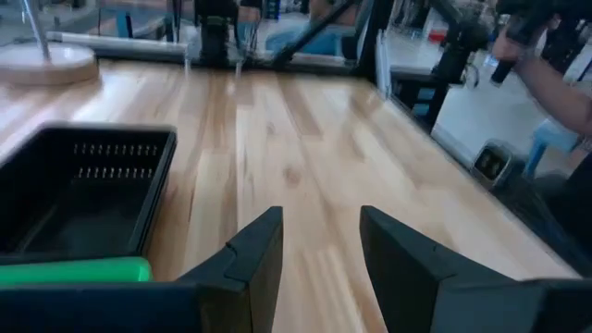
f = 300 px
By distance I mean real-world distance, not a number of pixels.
What's the distance between the point at (224, 55) and the point at (159, 233)? No need to be exact. Answer in a sentence.
Answer: distance from the point at (224, 55) to the point at (159, 233) is roughly 0.49 metres
What's the distance between the point at (36, 92) and the point at (423, 214)? No need to be exact. Answer in a sentence.
Answer: distance from the point at (36, 92) to the point at (423, 214) is roughly 0.57 metres
What's the distance between the point at (390, 115) and the point at (60, 162)? No need to be exact. Answer in a sentence.
Answer: distance from the point at (390, 115) to the point at (60, 162) is roughly 0.50 metres
Now determine: the point at (60, 162) or the point at (36, 92), which is farther from the camera? Answer in a sentence.
Answer: From the camera's viewpoint, the farther of the point at (60, 162) and the point at (36, 92) is the point at (36, 92).
Estimate how far from the lens the point at (159, 233) is. No need to be exact. Answer in a sentence.
Answer: From the viewpoint of this photo, the point at (159, 233) is 0.26 metres away.
Let me know the depth of the point at (224, 55). No need to be exact. Answer in a sentence.
Answer: Seen from the camera, the point at (224, 55) lies at a depth of 0.65 metres.
Checking: how far is the point at (390, 115) from my camera right now? No need to be exact. Answer in a sentence.
Answer: Seen from the camera, the point at (390, 115) lies at a depth of 0.57 metres.
How far from the camera would you say the point at (423, 214) is? No need to be exact. Answer in a sentence.
Answer: The point at (423, 214) is at a depth of 0.33 metres.
